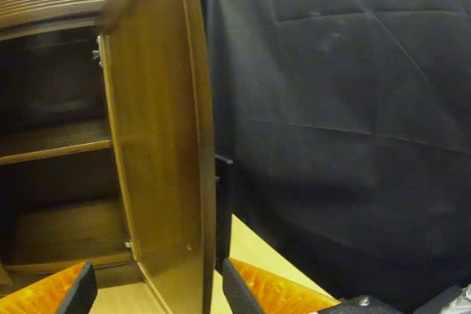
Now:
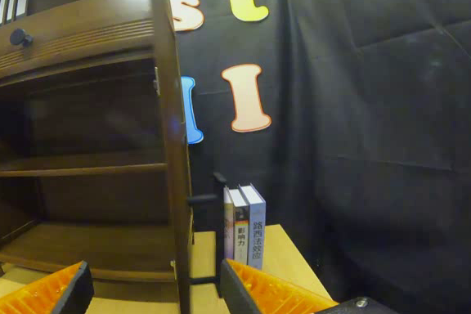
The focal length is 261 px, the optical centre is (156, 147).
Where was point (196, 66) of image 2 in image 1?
hidden
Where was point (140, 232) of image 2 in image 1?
[73, 215]
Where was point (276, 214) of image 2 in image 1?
hidden
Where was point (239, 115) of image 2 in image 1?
hidden
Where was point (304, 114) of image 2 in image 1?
[218, 82]
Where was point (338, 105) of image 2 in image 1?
[255, 74]
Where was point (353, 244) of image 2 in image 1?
[280, 202]
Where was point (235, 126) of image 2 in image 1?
hidden
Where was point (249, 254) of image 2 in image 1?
hidden
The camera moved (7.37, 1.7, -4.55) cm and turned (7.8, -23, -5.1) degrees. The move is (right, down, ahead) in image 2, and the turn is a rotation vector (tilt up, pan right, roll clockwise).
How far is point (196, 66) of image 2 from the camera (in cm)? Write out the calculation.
Match in image 1: hidden, so can't triangulate
Estimated depth ≈ 104.2 cm
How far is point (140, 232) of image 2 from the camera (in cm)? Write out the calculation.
Match in image 1: (73, 215)
Lens distortion: too large to triangulate
Estimated depth ≈ 74.1 cm
